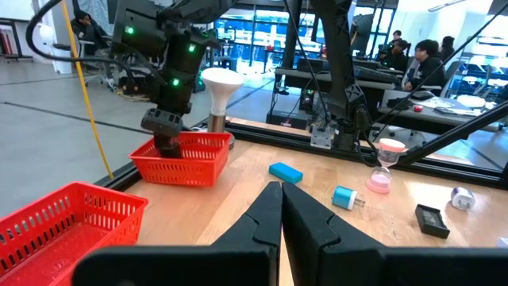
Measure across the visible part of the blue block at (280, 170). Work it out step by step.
Physical size ≈ 6.6 cm
Edges: (270, 165), (300, 180)
Size in pixels = sqrt((300 - 270)^2 + (180 - 165)^2) = 34 px
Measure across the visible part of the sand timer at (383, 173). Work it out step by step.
Physical size ≈ 10.4 cm
Edges: (378, 192), (394, 140)
Size in pixels = sqrt((394 - 378)^2 + (192 - 140)^2) = 54 px
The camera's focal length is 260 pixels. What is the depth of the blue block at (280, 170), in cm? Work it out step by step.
Depth = focal length * physical size / size in pixels = 260 * 6.6 / 34 = 50.5 cm
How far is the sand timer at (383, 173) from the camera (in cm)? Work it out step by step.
Depth = focal length * physical size / size in pixels = 260 * 10.4 / 54 = 50.1 cm
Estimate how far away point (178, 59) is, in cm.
38.6
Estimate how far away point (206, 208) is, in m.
0.40
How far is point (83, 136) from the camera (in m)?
2.57
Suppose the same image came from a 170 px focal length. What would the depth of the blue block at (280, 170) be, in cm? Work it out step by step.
Depth = focal length * physical size / size in pixels = 170 * 6.6 / 34 = 33.0 cm
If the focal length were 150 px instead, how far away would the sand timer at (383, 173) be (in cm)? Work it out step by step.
Depth = focal length * physical size / size in pixels = 150 * 10.4 / 54 = 28.9 cm
